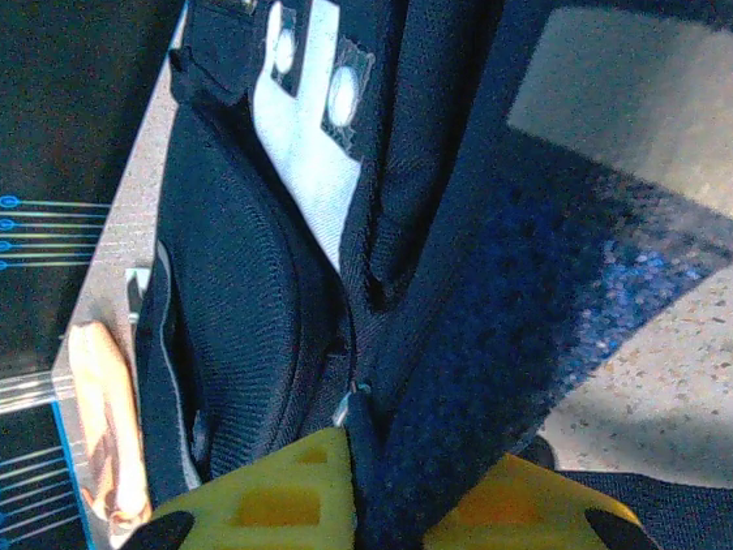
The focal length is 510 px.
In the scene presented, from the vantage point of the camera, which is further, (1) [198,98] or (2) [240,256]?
(1) [198,98]

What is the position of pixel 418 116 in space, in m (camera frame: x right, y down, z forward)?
(0.010, -0.030, 0.096)

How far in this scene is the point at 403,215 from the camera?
10.4cm

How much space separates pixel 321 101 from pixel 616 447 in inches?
6.36

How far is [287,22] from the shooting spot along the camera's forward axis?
6.42 inches

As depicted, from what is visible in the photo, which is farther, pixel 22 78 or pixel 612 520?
pixel 22 78

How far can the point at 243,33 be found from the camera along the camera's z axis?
211 mm

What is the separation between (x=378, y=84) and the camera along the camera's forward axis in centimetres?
10.4

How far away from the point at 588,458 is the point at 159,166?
0.408m

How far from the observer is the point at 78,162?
512 millimetres

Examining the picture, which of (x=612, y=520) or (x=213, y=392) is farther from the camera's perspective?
(x=213, y=392)

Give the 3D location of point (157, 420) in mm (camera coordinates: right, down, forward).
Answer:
(-92, 64, 227)

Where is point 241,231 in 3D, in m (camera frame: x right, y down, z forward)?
(-0.040, -0.014, 0.164)

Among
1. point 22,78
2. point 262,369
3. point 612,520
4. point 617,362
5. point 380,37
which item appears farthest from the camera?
point 22,78

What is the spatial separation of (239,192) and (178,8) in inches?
13.41

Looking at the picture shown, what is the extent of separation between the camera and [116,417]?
537 millimetres

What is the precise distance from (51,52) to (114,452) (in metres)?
0.391

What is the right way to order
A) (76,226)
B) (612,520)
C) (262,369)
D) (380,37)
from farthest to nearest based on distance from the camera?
(76,226)
(262,369)
(380,37)
(612,520)

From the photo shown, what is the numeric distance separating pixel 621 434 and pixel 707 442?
0.091 ft

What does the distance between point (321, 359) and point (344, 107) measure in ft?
0.206

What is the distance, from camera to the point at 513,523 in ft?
0.204

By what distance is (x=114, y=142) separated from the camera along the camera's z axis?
20.09 inches

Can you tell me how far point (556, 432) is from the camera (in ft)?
0.672
